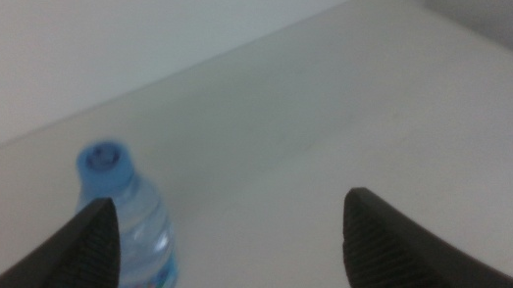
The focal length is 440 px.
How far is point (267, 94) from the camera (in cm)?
55.4
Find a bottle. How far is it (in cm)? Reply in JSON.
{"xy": [113, 180], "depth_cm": 26.1}
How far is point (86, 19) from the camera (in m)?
0.445
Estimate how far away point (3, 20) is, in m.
0.402
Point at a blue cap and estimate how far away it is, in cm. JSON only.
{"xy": [104, 160], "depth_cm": 26.7}
